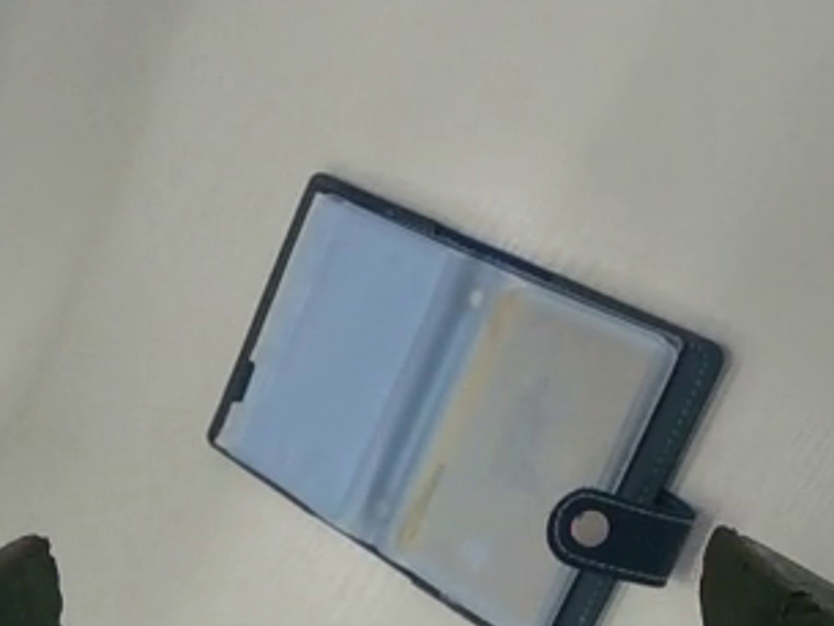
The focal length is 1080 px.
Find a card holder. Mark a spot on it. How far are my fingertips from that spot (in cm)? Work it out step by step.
Where the fingertips would meet: at (383, 559), depth ≈ 14.9 cm
Card holder: at (485, 419), depth ≈ 32.1 cm
Forward = object depth - fingertip depth = 32.1 - 14.9 = 17.2 cm
Right of the fingertips ≈ 2.6 cm
Down from the fingertips ≈ -1.8 cm
Straight-line distance = √(forward² + right² + down²) = √(17.2² + 2.6² + (-1.8)²) = 17.5 cm
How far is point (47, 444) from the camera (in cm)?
43.4
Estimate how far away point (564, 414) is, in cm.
30.8
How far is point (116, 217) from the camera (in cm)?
42.6
